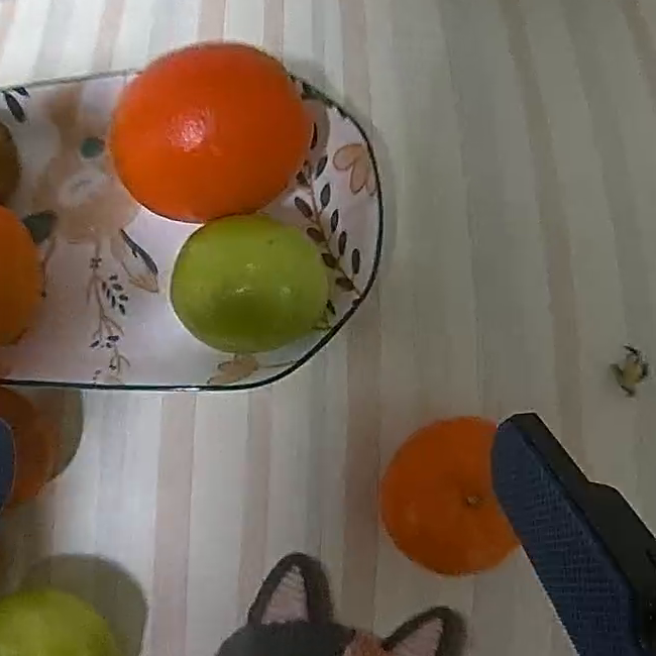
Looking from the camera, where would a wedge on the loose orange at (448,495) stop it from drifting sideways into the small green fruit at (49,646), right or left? left
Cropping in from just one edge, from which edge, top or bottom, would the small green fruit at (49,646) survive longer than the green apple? top
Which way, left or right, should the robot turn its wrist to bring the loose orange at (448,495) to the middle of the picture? right
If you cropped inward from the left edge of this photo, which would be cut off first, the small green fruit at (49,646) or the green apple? the small green fruit
